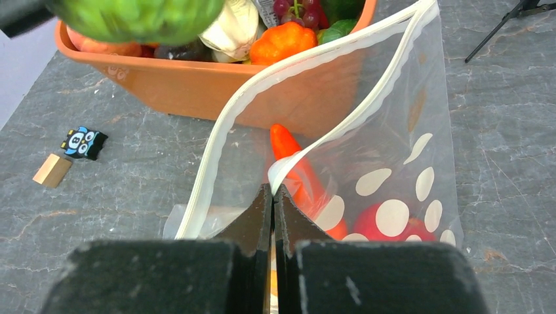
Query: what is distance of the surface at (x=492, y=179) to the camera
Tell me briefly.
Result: Estimated at 0.319 m.
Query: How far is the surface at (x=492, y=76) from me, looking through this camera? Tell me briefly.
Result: The surface at (x=492, y=76) sits about 0.367 m away.
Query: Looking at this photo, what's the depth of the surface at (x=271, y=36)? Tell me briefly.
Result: Approximately 0.279 m.
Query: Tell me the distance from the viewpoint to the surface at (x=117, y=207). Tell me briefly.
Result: Looks like 0.425 m.
